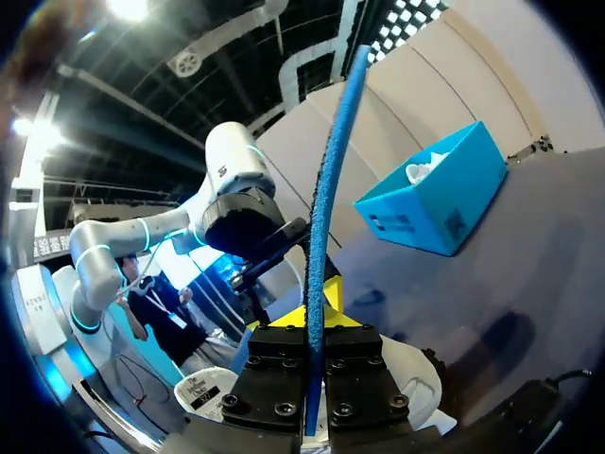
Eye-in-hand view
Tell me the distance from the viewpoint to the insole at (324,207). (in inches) Close to 3.1 inches.
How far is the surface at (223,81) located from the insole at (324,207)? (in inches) Close to 209.3 inches.
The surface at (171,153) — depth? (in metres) 3.857 metres, roughly.
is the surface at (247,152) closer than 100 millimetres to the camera nope
